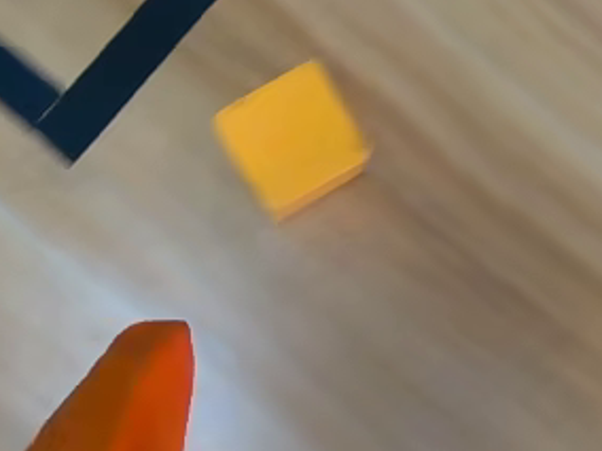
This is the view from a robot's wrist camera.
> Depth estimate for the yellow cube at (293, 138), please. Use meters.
0.281 m
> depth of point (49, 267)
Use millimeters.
315 mm
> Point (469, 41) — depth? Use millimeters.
325 mm
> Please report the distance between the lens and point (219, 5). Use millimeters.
326 mm
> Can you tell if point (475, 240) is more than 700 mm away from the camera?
no
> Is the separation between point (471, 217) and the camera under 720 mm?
yes
